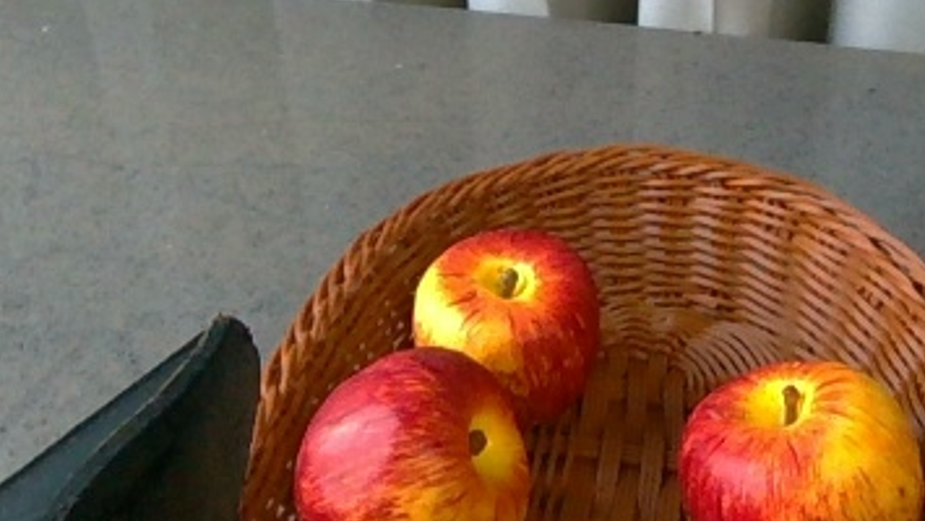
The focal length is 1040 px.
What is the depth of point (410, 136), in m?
0.60
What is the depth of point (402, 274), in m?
0.41
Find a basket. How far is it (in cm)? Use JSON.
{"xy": [736, 267], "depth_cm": 44.2}
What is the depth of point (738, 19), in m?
0.70
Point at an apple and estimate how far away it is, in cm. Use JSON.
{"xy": [410, 472], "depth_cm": 29.1}
